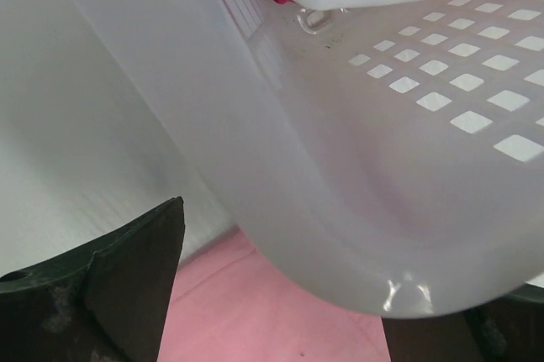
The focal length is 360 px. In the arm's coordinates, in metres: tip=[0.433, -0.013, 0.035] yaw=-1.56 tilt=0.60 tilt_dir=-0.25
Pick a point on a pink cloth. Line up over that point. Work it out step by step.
Pink cloth: pixel (253, 331)
Going straight down, the gripper lands at: (264, 203)
Error right in the image ≈ -0.006 m
Error up in the image ≈ -0.073 m
Image right, in the arm's axes = (cos(yaw), sin(yaw)) = (cos(-1.56), sin(-1.56)) = (0.011, -1.000)
Image up, in the arm's axes = (-sin(yaw), cos(yaw)) = (1.000, 0.011)
Move = error right · image right + error up · image up = -0.006 · (0.011, -1.000) + (-0.073) · (1.000, 0.011) = (-0.073, 0.005) m
Goal = tip + move = (0.433, -0.013) + (-0.073, 0.005) = (0.360, -0.008) m
Length of the move = √((-0.073)² + 0.005²) = 0.073 m
Lined up before moving (within 0.02 m)? 0.073 ≥ 0.02, so no
